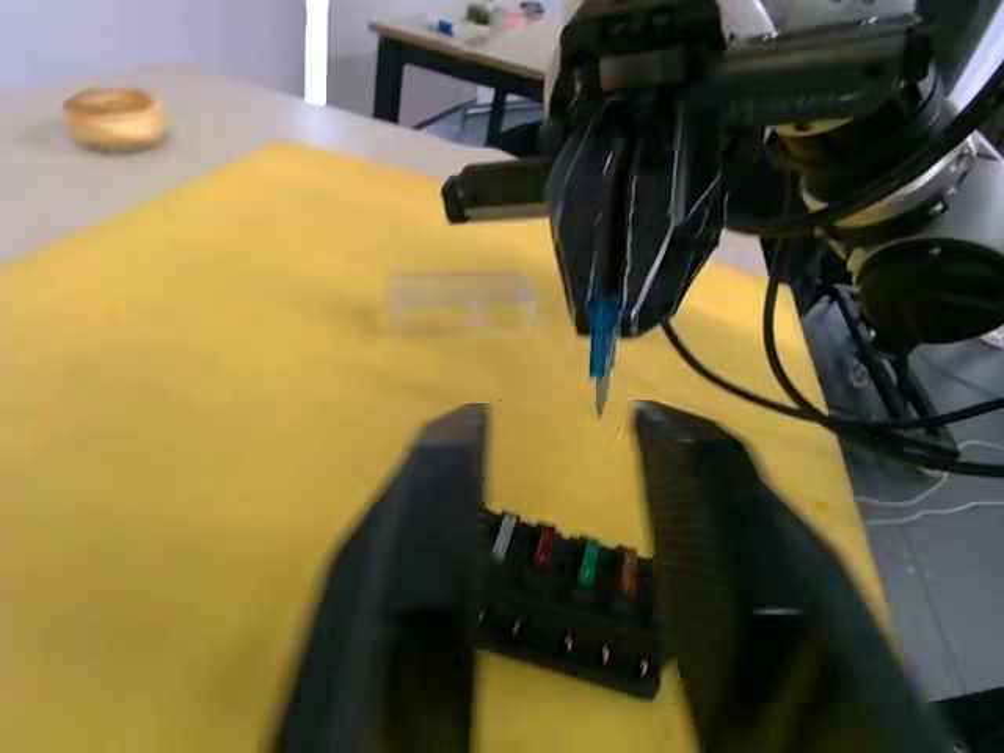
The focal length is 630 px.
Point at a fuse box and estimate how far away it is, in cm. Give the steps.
Position in the image: (574, 606)
Edge pixels: (550, 666), (588, 538)
Apparent span = sqrt((588 - 550)^2 + (666 - 538)^2) = 134 px
True span: about 4.8 cm
Distance = focal length * true span / apparent span = 630 * 4.8 / 134 = 22.6 cm
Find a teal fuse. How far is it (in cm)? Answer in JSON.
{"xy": [603, 336], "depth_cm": 10.4}
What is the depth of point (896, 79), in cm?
13.2
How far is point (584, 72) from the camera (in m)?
0.150
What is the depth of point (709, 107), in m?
0.144
